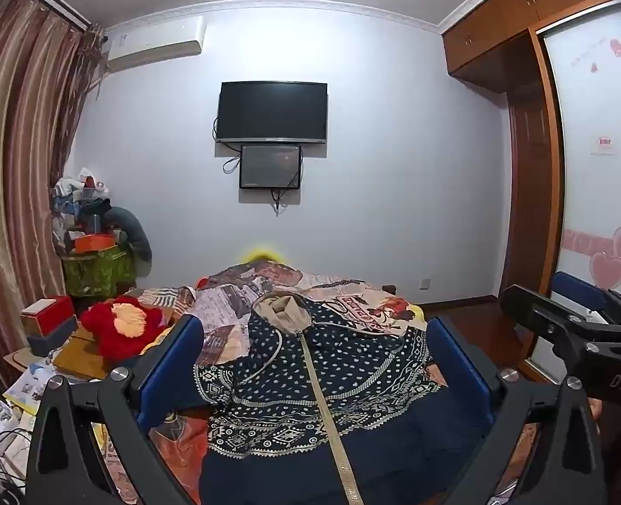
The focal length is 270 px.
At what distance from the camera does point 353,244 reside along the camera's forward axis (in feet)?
6.299

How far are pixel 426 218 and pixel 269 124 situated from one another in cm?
135.1

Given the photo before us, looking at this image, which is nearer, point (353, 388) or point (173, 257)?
point (353, 388)

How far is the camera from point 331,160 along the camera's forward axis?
1767 millimetres

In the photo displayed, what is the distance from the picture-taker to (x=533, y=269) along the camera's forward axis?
165.0 centimetres

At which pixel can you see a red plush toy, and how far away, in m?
(124, 326), 0.633 m

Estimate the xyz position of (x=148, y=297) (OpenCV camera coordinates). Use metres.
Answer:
(-0.779, 0.225, 1.112)

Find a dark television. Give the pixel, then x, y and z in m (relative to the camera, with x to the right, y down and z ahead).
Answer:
(273, 110), at (-0.251, -0.932, 1.588)

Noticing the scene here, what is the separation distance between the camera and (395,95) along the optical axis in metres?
1.702

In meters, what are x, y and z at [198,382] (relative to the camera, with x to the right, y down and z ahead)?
(-0.246, 0.288, 0.504)

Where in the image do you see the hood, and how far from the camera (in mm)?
(281, 307), 796 mm

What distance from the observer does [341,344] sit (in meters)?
0.651

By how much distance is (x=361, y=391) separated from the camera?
476 millimetres

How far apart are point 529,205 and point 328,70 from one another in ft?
6.411

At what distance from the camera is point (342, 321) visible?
709 mm

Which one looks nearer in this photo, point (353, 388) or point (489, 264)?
point (353, 388)

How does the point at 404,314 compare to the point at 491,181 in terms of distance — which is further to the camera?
the point at 491,181

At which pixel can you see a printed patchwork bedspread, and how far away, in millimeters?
(236,305), 897 millimeters

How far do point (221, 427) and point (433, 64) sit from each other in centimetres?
257.0

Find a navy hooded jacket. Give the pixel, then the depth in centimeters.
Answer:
[327,379], 52.5 centimeters

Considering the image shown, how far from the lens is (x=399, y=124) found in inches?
69.15

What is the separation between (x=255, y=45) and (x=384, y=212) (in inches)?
62.43
